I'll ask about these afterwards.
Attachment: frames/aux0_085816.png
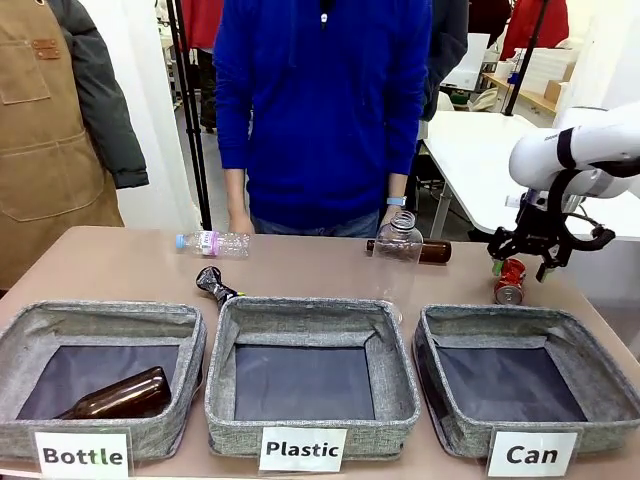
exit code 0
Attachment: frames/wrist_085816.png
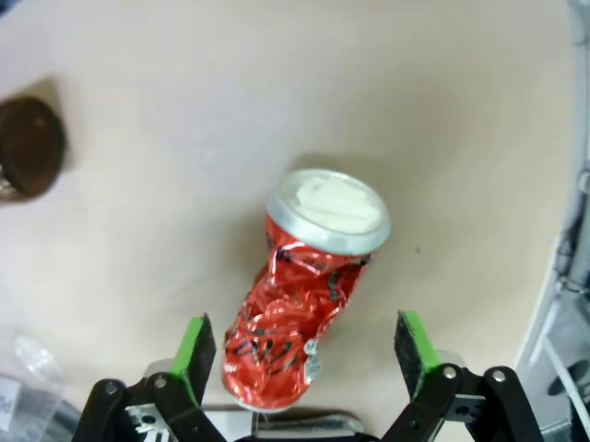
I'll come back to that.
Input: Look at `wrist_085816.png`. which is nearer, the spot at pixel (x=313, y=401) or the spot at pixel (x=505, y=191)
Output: spot at pixel (x=505, y=191)
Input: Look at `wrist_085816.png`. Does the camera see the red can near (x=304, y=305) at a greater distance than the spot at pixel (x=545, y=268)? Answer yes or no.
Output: no
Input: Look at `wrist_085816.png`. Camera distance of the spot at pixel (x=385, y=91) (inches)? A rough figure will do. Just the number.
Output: 5
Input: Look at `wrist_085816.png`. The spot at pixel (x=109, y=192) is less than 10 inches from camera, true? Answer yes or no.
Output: yes
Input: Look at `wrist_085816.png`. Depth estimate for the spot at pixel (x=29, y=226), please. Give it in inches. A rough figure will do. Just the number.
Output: 7
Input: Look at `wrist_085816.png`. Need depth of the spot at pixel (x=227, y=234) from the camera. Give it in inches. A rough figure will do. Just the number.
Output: 7
